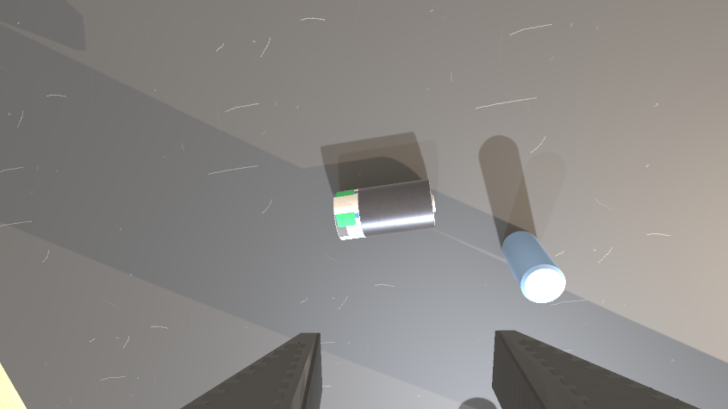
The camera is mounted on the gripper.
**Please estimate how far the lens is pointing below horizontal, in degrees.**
approximately 72 deg

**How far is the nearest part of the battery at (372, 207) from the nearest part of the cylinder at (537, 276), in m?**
approximately 0.041 m

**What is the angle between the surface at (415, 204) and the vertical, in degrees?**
approximately 70 deg

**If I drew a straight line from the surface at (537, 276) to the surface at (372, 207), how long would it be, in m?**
approximately 0.084 m

